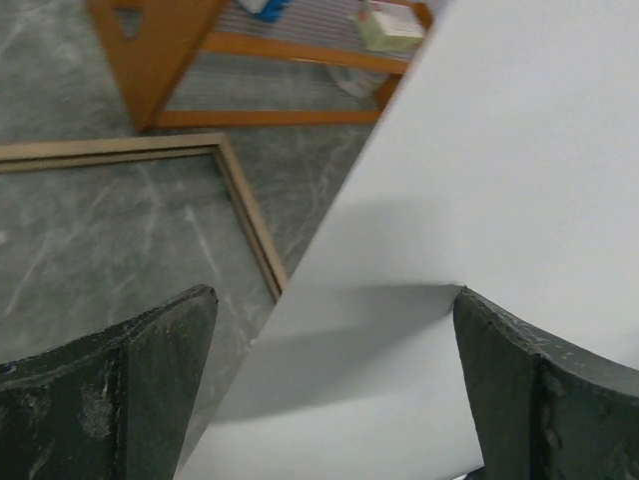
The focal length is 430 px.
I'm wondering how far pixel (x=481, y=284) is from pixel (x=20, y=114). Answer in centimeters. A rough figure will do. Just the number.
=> 47
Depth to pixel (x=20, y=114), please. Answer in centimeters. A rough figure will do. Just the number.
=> 44
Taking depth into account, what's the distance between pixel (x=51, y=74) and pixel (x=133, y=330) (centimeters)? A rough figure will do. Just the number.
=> 49
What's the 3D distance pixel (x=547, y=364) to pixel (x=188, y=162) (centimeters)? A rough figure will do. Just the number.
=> 52
